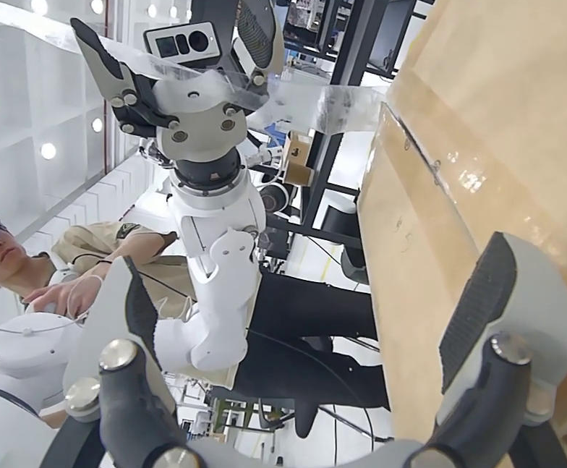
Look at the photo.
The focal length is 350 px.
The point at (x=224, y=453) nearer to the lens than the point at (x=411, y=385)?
Yes

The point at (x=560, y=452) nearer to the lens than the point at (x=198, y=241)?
Yes

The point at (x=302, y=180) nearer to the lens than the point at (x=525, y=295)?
No

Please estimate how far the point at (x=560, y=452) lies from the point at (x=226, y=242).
About 0.345 m

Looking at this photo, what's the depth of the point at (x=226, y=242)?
About 0.390 m

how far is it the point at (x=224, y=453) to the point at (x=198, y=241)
About 0.339 m

